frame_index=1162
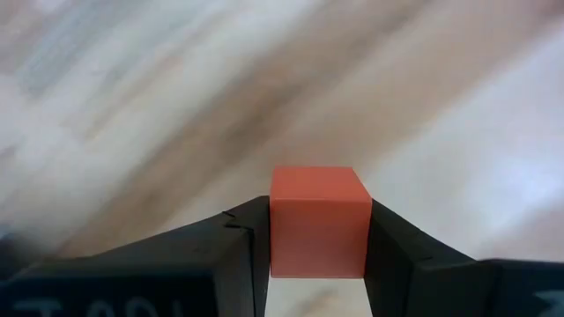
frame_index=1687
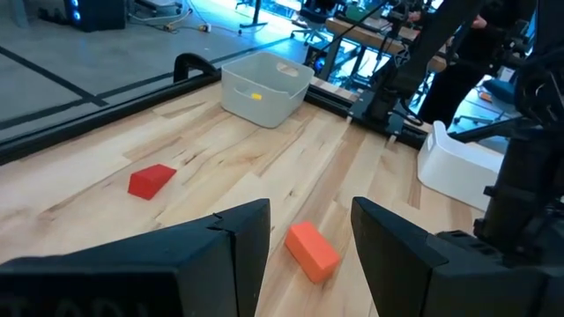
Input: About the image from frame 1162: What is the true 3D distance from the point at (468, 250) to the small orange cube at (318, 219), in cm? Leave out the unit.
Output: 13.5
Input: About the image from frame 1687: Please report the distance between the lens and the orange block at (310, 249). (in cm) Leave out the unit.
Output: 31.3
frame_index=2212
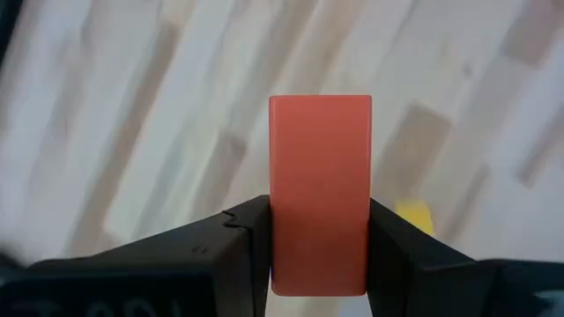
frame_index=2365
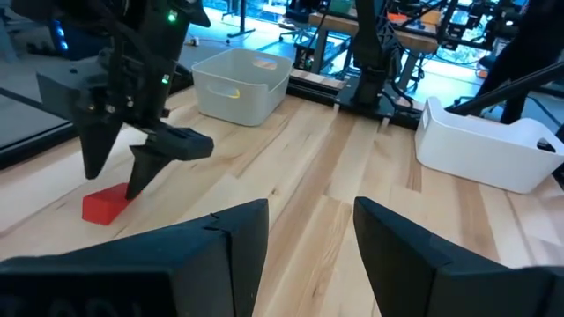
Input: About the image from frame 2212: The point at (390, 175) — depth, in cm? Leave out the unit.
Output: 29.5
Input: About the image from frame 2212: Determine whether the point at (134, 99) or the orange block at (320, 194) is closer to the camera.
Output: orange block at (320, 194)
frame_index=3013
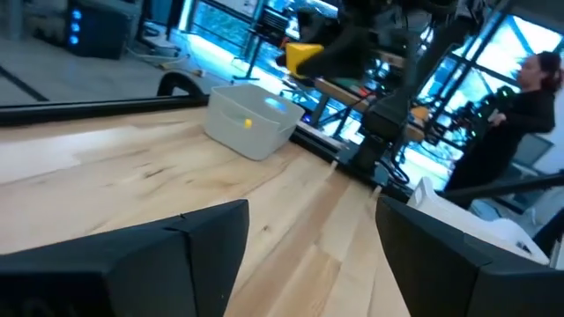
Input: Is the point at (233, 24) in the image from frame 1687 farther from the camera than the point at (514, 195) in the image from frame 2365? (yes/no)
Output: Yes
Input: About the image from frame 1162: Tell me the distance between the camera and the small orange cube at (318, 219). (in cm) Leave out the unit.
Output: 8.6
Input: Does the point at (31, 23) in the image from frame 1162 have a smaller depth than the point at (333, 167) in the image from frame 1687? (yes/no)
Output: Yes
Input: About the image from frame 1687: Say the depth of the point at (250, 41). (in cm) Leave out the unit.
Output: 381.0
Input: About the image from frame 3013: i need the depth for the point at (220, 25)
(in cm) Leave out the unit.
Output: 452.0
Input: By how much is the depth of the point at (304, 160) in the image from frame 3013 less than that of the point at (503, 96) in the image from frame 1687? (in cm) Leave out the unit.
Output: 245.8
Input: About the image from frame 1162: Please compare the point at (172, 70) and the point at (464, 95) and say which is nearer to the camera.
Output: point at (172, 70)
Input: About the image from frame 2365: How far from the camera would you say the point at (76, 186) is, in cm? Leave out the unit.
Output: 33.6
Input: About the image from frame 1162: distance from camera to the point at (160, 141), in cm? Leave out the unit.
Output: 12.4
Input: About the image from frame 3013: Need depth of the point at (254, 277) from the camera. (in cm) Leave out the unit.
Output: 28.3
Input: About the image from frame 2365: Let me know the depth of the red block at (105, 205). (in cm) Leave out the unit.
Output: 29.9
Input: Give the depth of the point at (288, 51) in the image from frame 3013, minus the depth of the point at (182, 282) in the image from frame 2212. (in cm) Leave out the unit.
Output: 26.5
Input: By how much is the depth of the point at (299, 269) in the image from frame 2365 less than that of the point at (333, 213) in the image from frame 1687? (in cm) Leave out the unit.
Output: 12.2
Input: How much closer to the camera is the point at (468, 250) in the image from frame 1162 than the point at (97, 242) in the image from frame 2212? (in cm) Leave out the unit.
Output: 19.8
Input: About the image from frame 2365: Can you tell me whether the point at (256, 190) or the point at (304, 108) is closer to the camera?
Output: point at (256, 190)
